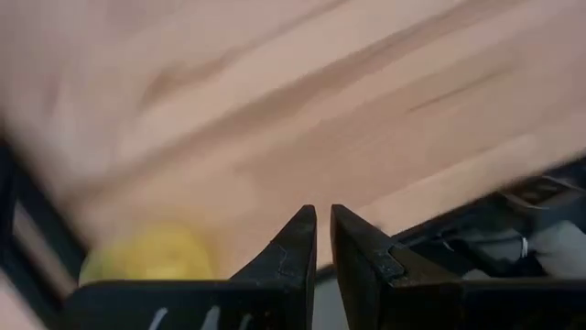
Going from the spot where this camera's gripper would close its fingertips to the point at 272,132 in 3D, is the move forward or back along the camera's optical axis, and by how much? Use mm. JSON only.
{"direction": "forward", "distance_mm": 176}

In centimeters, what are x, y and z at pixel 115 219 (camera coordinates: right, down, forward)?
(-18.2, 5.2, 29.8)

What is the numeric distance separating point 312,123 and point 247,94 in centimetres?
6.7

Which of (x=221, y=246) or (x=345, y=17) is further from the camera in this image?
(x=221, y=246)

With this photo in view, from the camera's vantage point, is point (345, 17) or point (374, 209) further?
point (374, 209)

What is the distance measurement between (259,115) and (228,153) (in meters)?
0.048

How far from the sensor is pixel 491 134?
0.966 ft

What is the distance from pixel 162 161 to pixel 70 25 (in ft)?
0.460

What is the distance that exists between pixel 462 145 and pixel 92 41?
361 mm

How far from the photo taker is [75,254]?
0.294 metres

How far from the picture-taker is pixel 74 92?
0.884 ft

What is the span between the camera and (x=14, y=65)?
0.861ft

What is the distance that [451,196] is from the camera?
0.307 meters

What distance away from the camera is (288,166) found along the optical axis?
0.962 feet

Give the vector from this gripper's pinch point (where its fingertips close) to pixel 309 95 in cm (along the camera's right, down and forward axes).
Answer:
(0.4, -8.7, 17.0)

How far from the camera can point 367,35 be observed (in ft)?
0.884

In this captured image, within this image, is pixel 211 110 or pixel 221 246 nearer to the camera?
pixel 211 110

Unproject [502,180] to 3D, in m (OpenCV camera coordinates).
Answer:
(0.215, 0.012, 0.306)

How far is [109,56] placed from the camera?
0.264m

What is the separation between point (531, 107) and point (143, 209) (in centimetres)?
40.0

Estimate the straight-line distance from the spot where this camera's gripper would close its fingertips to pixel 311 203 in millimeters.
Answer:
194

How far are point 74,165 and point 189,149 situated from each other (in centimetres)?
11.3

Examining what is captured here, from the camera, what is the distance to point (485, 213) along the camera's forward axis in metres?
0.287

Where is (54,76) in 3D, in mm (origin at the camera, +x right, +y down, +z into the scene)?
(-219, -83, 266)

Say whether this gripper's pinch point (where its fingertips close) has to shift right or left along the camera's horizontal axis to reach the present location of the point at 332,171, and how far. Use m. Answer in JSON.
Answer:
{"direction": "right", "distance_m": 0.027}
